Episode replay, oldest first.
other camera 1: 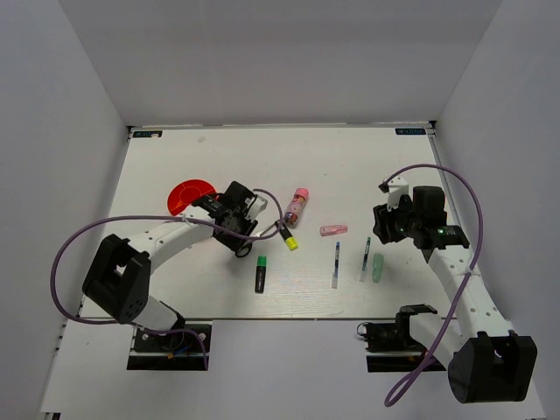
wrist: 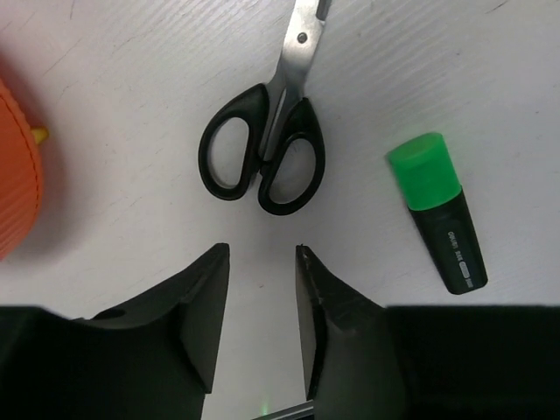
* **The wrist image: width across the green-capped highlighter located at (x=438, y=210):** 1.1 inches
